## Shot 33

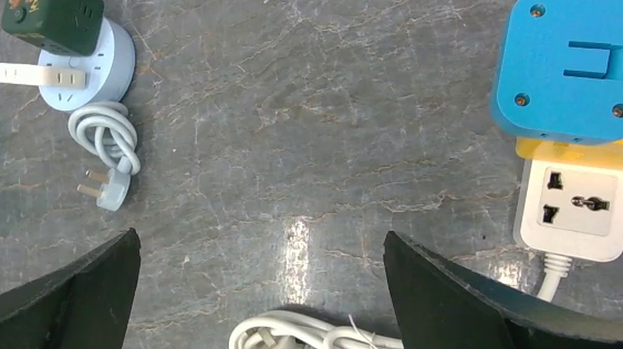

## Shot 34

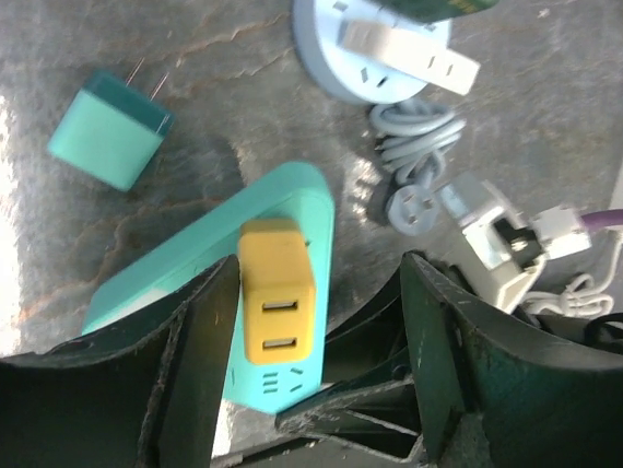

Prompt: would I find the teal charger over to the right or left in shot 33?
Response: right

